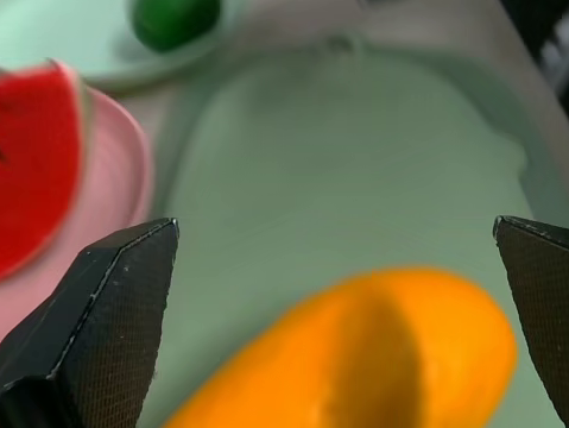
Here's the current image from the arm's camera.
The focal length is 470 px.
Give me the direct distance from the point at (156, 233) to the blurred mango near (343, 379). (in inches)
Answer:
approximately 2.4 in
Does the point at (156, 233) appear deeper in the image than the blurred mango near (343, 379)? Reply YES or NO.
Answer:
NO
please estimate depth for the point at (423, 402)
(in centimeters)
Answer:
approximately 10.9 cm
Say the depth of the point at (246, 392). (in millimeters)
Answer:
approximately 119 mm
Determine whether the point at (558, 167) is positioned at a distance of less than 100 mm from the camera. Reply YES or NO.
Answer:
NO
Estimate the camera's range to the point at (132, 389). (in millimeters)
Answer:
approximately 75 mm
